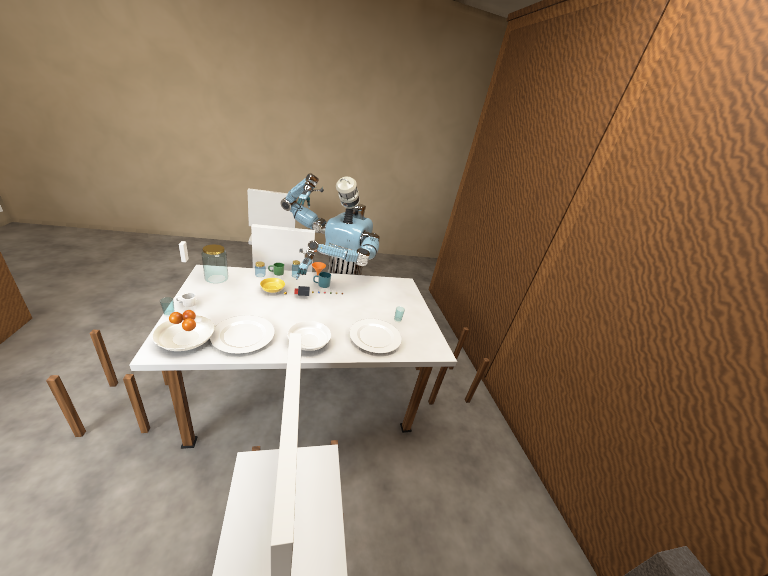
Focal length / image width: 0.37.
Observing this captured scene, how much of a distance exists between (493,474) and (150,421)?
2192 millimetres

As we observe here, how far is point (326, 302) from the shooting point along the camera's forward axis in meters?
2.04

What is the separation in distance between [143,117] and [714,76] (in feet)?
14.83

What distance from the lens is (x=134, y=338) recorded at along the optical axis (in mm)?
2432

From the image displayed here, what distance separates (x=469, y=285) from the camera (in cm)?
300.4

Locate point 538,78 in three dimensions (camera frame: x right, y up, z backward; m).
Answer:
(1.121, 1.521, -2.239)

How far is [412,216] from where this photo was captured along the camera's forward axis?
4.49 m

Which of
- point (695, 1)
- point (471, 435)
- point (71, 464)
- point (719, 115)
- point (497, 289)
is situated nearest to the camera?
point (719, 115)

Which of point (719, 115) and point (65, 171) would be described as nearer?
point (719, 115)

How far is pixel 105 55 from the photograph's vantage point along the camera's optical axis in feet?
9.81

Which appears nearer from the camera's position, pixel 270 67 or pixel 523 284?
pixel 523 284

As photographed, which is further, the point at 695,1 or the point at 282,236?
the point at 282,236

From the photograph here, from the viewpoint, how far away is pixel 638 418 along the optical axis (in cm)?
146.8

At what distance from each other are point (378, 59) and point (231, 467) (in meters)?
4.02

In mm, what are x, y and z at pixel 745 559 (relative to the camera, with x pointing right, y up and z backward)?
(1291, -970, -1101)

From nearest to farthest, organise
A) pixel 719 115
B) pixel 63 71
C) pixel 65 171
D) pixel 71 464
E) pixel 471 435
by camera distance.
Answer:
1. pixel 719 115
2. pixel 71 464
3. pixel 471 435
4. pixel 63 71
5. pixel 65 171

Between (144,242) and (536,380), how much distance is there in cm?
440.1

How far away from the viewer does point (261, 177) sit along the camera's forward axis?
12.564ft

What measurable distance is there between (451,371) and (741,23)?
2494 millimetres

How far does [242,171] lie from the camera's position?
3.75 meters

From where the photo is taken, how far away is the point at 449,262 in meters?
3.44

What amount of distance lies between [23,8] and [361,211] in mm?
3582

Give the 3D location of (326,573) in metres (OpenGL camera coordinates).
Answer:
(-0.199, -0.987, -1.066)
